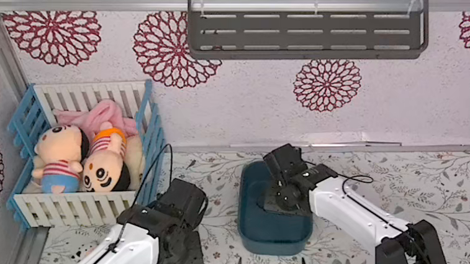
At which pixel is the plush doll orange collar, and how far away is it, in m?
(103, 169), 1.004 m
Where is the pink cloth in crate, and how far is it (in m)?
(108, 111), 1.108 m
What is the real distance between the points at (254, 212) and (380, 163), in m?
0.377
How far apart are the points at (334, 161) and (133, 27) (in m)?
0.597
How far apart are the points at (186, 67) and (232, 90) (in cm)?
12.6
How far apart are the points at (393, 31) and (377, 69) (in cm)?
18.2
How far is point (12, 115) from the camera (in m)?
1.049
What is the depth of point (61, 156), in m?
1.044
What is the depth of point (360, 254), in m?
1.037
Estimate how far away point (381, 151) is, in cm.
123.5
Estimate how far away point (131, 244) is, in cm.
58.2
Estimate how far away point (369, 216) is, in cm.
69.3
